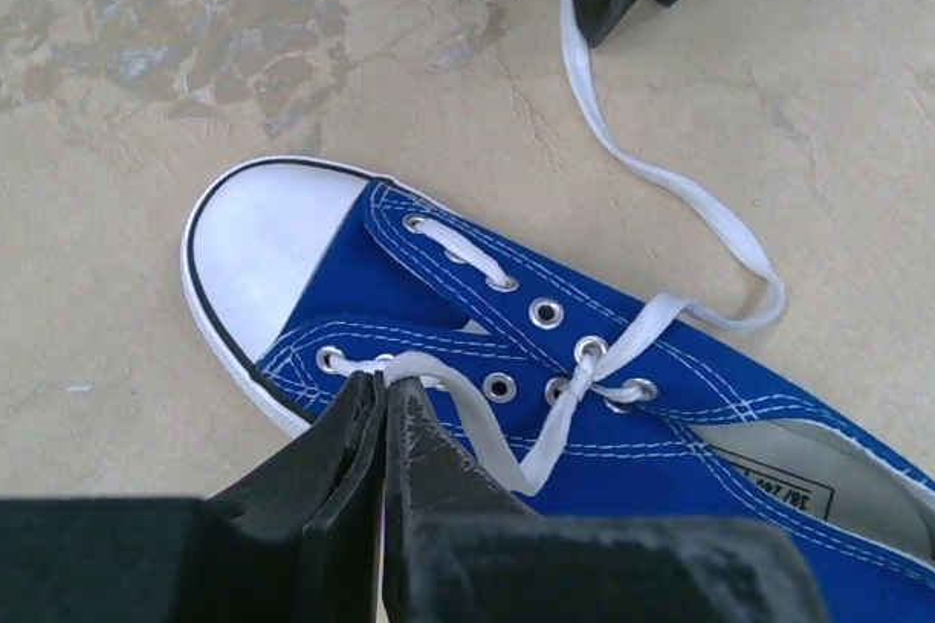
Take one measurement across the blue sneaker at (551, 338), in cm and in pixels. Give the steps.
Physical size ≈ 21.5 cm
Edge pixels: (196, 208), (930, 478)
Size in the image = √((930 - 196)² + (478 - 208)²) = 782 px
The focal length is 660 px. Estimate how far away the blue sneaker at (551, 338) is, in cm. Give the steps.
Depth = focal length · physical size / size in the image = 660 · 21.5 / 782 = 18.1 cm
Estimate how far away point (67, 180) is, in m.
0.26
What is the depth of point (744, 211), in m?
0.24
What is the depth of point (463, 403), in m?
0.18
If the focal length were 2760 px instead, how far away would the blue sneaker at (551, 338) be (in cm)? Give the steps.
Depth = focal length · physical size / size in the image = 2760 · 21.5 / 782 = 75.9 cm
